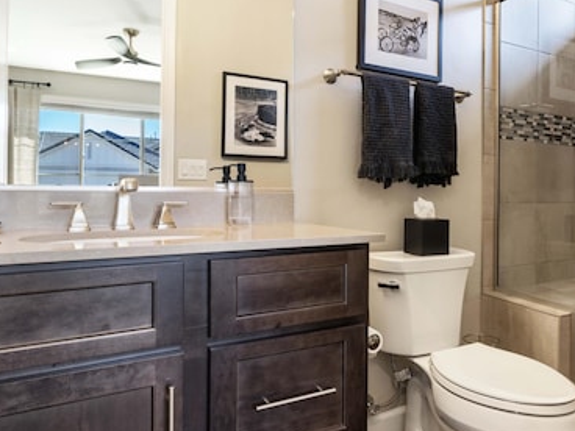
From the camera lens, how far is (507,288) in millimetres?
2047

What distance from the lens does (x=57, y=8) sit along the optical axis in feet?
4.86

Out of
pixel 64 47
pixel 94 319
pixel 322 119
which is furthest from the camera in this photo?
pixel 322 119

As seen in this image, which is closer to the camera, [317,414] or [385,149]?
[317,414]

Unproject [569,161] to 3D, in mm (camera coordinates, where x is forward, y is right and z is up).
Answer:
(2088, 1342, 258)

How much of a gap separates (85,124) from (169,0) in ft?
1.53

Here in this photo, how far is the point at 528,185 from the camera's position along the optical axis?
6.87ft

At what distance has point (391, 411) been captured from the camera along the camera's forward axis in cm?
185

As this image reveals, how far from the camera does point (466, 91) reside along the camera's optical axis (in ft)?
6.67

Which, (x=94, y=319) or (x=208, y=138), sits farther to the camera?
(x=208, y=138)

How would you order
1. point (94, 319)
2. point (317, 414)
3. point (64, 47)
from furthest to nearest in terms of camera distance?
1. point (64, 47)
2. point (317, 414)
3. point (94, 319)

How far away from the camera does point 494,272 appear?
207 centimetres

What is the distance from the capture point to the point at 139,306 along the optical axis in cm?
100

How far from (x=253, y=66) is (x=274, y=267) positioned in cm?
84

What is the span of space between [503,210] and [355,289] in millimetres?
1238

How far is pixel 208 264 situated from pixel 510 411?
85 cm

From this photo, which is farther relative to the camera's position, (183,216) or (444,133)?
(444,133)

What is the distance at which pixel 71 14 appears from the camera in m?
1.49

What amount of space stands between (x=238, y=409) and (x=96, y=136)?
907mm

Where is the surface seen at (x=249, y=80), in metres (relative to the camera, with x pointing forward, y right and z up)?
(1.66, -0.12, 0.46)

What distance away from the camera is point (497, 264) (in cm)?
208

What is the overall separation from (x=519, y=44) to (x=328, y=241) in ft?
5.22

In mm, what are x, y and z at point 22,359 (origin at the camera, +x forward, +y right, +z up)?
(906, -448, -251)
